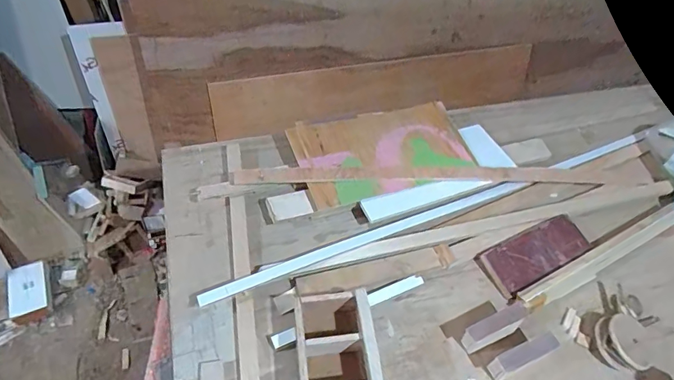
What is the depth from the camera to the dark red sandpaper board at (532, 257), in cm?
82.3
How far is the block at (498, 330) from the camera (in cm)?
70.2
